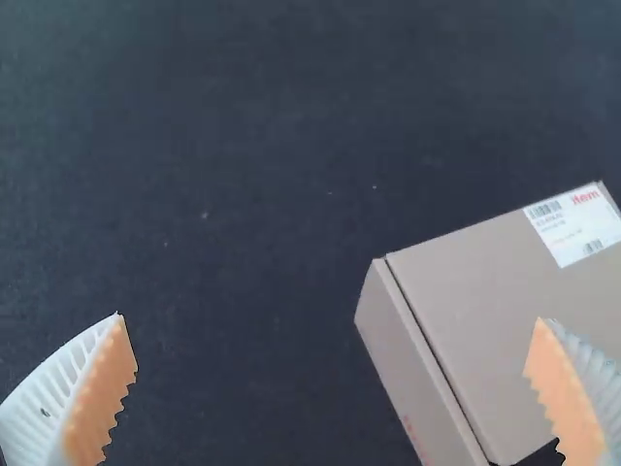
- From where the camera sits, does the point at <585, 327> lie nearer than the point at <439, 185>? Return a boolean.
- True
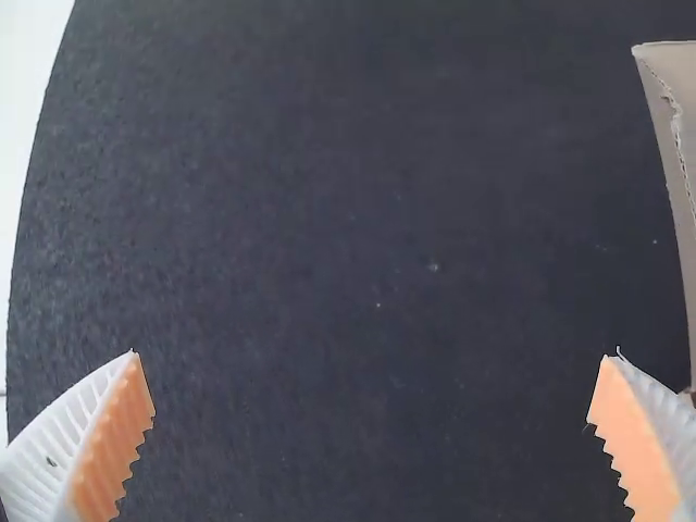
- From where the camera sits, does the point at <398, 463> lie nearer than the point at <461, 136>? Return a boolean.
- True
